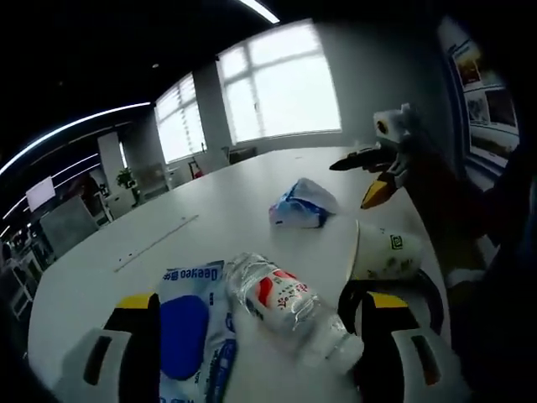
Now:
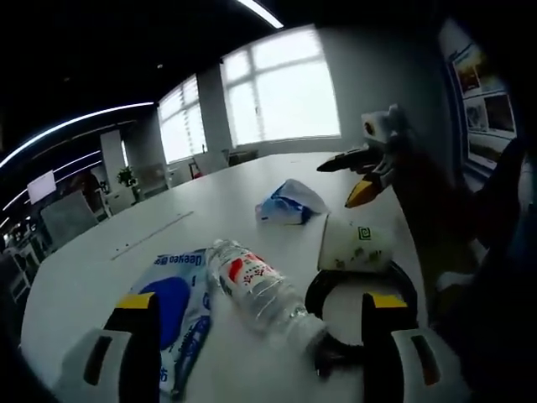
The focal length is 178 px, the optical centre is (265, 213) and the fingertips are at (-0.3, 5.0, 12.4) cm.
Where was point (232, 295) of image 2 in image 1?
[262, 319]
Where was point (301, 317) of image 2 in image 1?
[339, 335]
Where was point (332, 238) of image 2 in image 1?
[366, 249]
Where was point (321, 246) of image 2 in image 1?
[355, 257]
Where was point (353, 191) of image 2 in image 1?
[368, 191]
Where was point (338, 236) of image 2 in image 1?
[371, 246]
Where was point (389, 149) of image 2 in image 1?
[402, 149]
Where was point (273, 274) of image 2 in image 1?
[308, 293]
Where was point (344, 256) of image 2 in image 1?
[377, 266]
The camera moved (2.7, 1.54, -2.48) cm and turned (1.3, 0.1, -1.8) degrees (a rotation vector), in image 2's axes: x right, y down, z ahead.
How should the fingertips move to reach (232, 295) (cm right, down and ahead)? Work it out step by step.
Same point in image 1: (262, 319)
Lens distortion: too large to triangulate
Depth by eye ≈ 15.8 cm
Right of the camera ≈ -3.3 cm
Down from the camera ≈ 7.9 cm
Offset = (right, down, depth) − fingertips = (-3.3, 7.9, 15.8) − (-0.3, 5.0, 12.4) = (-3.0, 2.9, 3.4) cm
Between the fingers? no
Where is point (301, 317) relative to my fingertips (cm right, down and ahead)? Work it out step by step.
Same point in image 1: (339, 335)
Lens distortion: too large to triangulate
Depth by eye ≈ 12.1 cm
Right of the camera ≈ 2.8 cm
Down from the camera ≈ 8.2 cm
Offset = (right, down, depth) − fingertips = (2.8, 8.2, 12.1) − (-0.3, 5.0, 12.4) = (3.1, 3.2, -0.3) cm
Between the fingers? no
